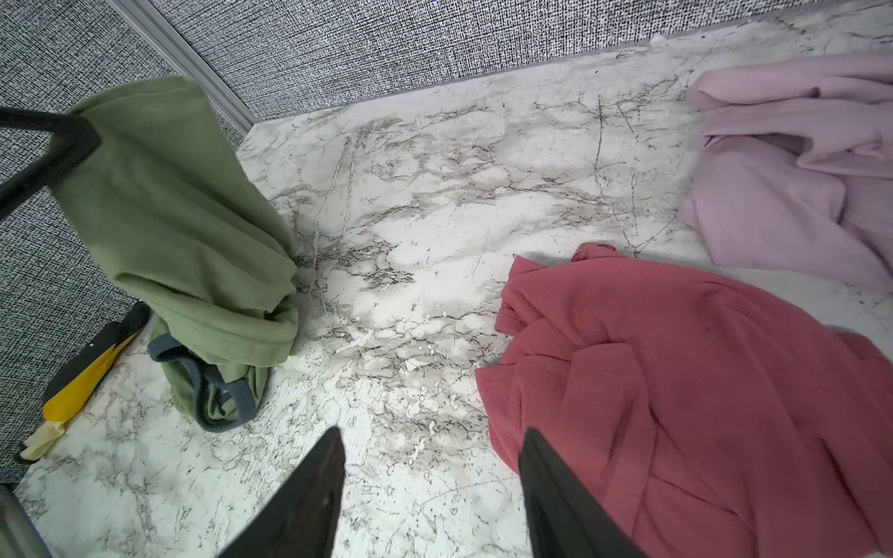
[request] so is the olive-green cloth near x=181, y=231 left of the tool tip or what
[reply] yes
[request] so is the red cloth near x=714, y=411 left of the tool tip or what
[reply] no
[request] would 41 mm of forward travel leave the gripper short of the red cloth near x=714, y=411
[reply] yes
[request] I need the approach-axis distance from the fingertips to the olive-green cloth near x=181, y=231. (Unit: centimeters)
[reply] Estimated 17 cm.
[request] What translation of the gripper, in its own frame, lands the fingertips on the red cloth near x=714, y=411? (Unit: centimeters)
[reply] Move 16 cm right, 6 cm down and 6 cm forward.
